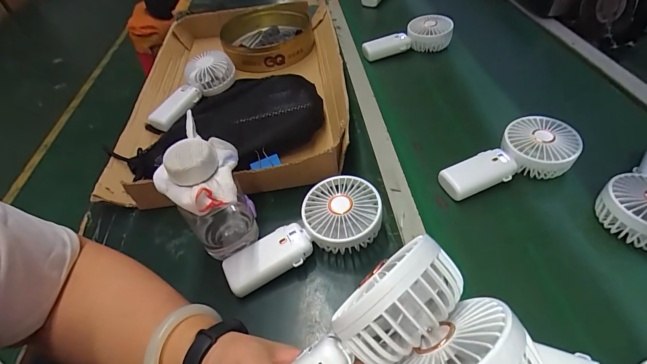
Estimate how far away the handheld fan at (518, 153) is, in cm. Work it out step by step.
Edge pixels: (437, 176), (582, 141)
Physical span: about 19.8 cm
Span in pixels = sqrt((582 - 437)^2 + (176 - 141)^2) = 149 px
Focal length: about 330 px
Depth = focal length * physical span / span in pixels = 330 * 19.8 / 149 = 43.9 cm
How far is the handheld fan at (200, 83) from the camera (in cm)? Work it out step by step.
Edge pixels: (146, 123), (233, 63)
Physical span: about 18.3 cm
Span in pixels = sqrt((233 - 146)^2 + (123 - 63)^2) = 106 px
Depth = focal length * physical span / span in pixels = 330 * 18.3 / 106 = 57.0 cm
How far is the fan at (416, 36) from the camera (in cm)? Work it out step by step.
Edge pixels: (361, 44), (453, 30)
Physical span: about 19.7 cm
Span in pixels = sqrt((453 - 361)^2 + (44 - 30)^2) = 93 px
Depth = focal length * physical span / span in pixels = 330 * 19.7 / 93 = 69.9 cm
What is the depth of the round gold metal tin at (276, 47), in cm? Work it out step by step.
Edge pixels: (222, 47), (313, 29)
Physical span: about 19.9 cm
Span in pixels = sqrt((313 - 222)^2 + (47 - 29)^2) = 93 px
Depth = focal length * physical span / span in pixels = 330 * 19.9 / 93 = 70.6 cm
